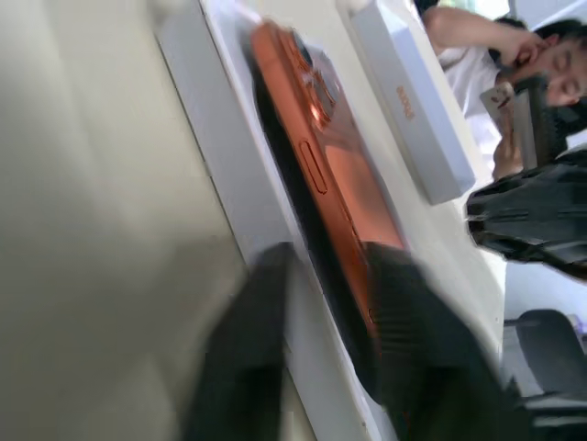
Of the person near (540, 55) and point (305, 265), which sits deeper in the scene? The person near (540, 55) is the more distant one.
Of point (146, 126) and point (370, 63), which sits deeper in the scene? Point (370, 63) is the more distant one.
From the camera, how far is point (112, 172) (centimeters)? Its depth is about 9.3 centimeters.
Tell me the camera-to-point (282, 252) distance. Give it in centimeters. 9.9 centimeters or so.
